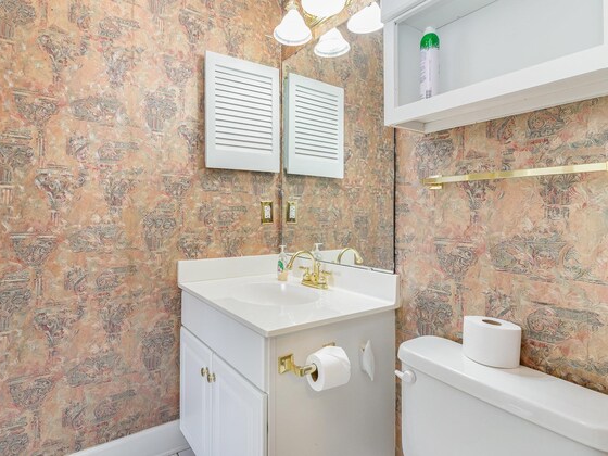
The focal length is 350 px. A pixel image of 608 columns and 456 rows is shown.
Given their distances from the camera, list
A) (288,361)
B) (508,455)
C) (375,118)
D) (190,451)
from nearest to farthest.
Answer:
(508,455) → (288,361) → (375,118) → (190,451)

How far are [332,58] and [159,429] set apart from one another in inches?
72.5

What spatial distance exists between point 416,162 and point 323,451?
98 cm

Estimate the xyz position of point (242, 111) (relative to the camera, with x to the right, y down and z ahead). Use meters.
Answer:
(-0.30, -0.57, 1.72)

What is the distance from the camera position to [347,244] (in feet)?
4.93

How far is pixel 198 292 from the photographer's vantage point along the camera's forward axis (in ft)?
4.66

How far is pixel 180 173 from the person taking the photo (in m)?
1.61

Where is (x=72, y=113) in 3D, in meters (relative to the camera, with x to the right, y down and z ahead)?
(-0.92, -0.45, 1.37)

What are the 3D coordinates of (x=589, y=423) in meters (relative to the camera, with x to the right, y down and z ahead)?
(0.55, 0.38, 0.70)

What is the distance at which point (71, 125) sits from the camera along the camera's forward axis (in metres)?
1.37

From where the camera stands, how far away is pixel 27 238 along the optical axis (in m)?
1.29

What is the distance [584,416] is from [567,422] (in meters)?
0.04

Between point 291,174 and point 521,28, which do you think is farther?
point 291,174

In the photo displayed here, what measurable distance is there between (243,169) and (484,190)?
1095 millimetres

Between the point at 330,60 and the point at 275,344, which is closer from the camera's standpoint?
the point at 275,344

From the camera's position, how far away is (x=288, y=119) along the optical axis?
6.03 ft

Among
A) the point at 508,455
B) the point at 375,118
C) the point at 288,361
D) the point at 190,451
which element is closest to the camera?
the point at 508,455

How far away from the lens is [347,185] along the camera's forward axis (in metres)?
1.51

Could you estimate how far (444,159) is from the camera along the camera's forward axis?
3.80ft

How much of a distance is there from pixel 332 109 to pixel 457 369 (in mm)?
1142

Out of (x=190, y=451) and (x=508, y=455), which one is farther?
(x=190, y=451)

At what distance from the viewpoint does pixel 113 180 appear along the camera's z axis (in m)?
1.46

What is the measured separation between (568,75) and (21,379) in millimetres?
1894
